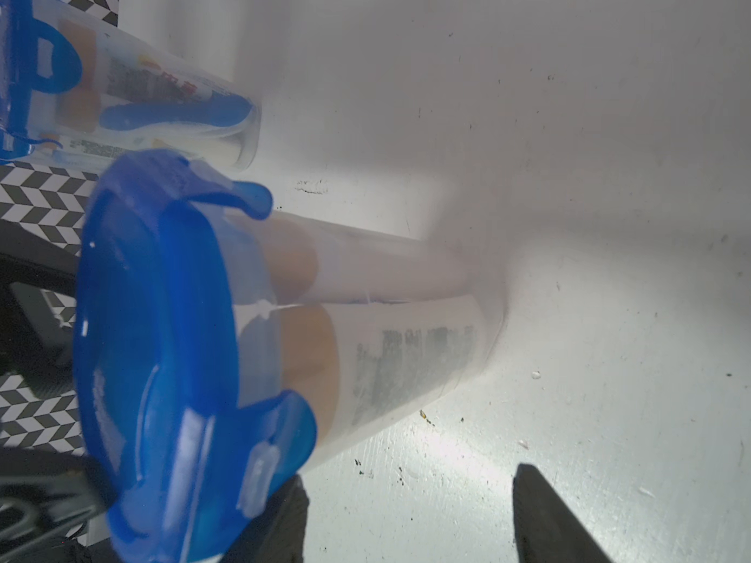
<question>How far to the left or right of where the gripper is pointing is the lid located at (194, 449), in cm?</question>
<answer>Best guess: 3.5 centimeters left.</answer>
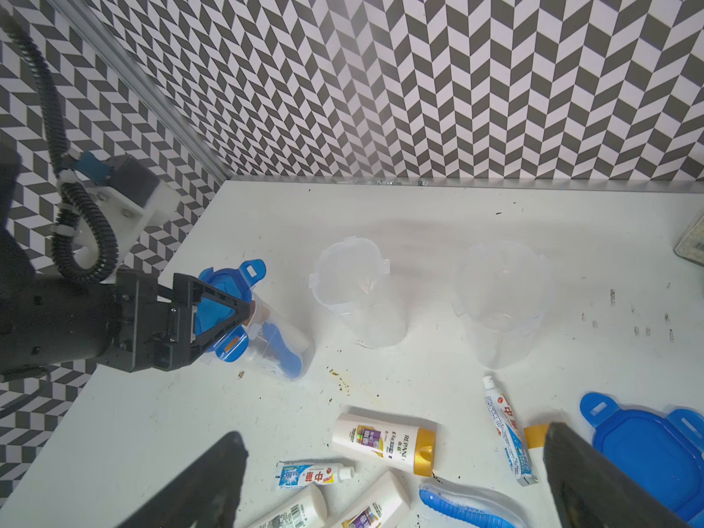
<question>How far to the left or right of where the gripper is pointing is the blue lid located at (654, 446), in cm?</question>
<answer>Best guess: 26.0 centimeters right.</answer>
